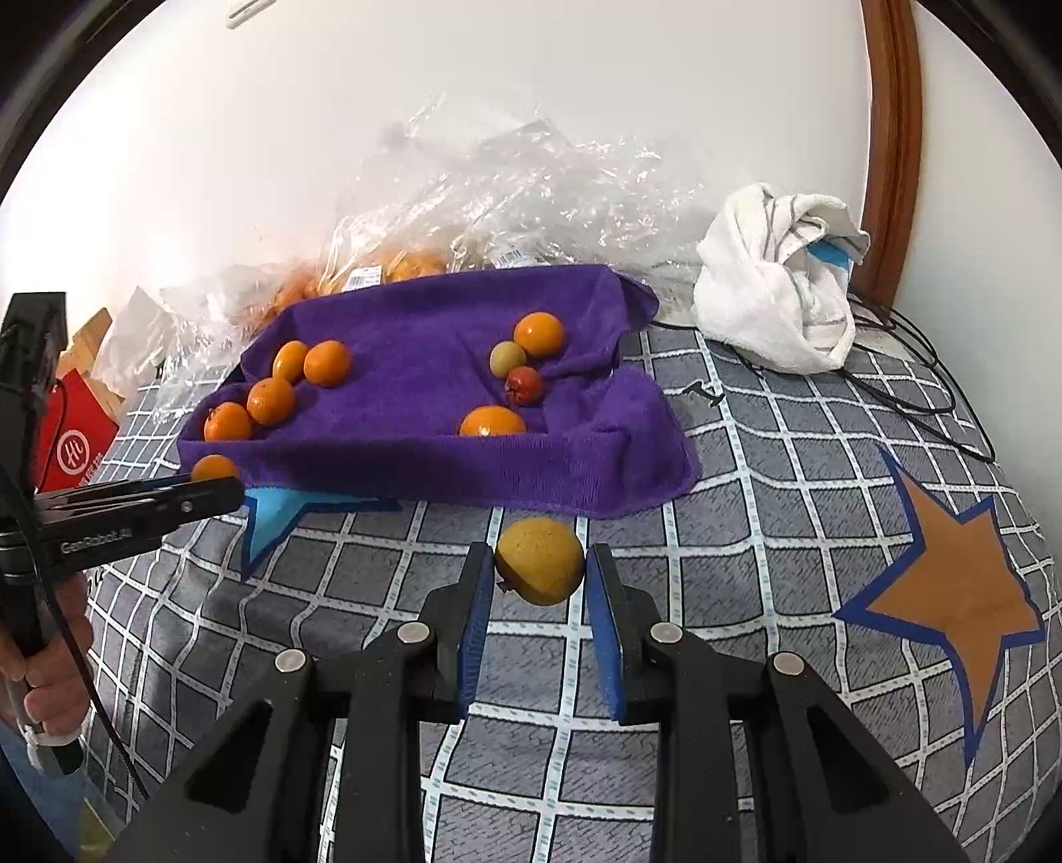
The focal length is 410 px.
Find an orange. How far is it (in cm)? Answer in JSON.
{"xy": [539, 334], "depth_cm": 26.8}
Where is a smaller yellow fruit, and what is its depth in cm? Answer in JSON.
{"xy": [506, 354], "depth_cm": 26.2}
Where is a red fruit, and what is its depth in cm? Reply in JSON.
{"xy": [525, 388], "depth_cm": 24.2}
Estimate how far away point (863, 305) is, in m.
0.347
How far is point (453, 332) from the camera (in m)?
0.322
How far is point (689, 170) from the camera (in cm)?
37.0
